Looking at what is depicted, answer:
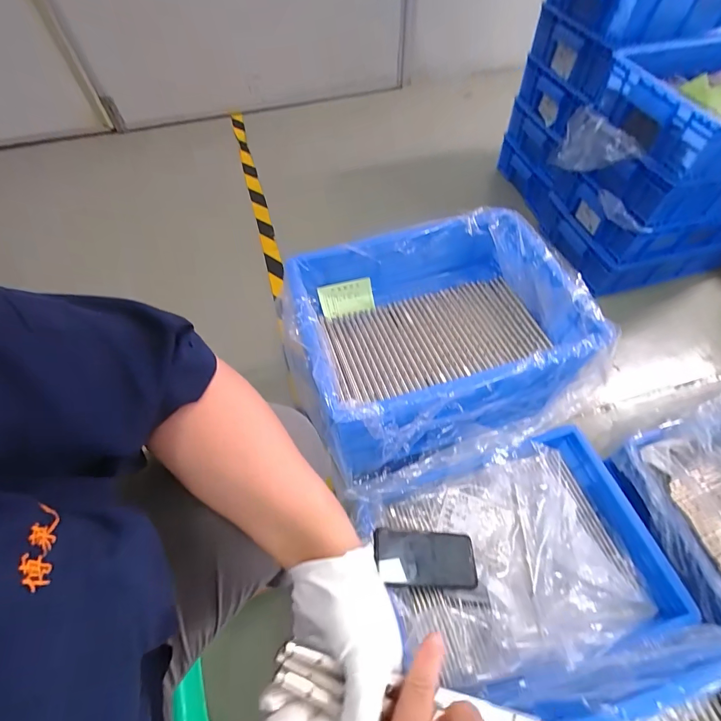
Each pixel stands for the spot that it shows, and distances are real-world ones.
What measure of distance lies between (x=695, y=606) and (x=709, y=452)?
9.24 inches

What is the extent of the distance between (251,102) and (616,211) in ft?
4.03

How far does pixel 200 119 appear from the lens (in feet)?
4.83

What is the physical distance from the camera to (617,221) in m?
0.82

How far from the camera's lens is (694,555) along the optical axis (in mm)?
562

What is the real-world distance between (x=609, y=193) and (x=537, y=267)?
1.317 ft

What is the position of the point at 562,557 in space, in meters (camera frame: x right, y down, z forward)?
(0.309, 0.301, 0.588)

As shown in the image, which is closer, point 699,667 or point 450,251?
point 699,667

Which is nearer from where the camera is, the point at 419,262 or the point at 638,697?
the point at 638,697

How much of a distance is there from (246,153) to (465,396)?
1270 millimetres

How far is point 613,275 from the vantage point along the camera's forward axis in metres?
0.92

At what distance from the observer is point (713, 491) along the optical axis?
1.977ft

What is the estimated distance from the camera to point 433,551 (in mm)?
593

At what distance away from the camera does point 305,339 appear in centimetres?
52.1

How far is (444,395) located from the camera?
0.49 m

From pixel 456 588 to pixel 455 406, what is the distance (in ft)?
0.93

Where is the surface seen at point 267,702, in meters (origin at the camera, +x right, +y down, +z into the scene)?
(-0.056, 0.205, 0.232)

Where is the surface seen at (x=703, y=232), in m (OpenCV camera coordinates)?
(0.761, -0.284, 0.855)

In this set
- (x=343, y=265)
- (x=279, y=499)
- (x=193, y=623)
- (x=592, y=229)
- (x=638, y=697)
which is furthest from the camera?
(x=592, y=229)

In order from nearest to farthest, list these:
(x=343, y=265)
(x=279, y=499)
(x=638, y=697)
(x=279, y=499), (x=638, y=697), (x=343, y=265)

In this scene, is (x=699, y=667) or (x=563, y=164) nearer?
(x=699, y=667)

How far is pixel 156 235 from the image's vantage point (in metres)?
1.22

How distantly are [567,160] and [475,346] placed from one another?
1.888 ft
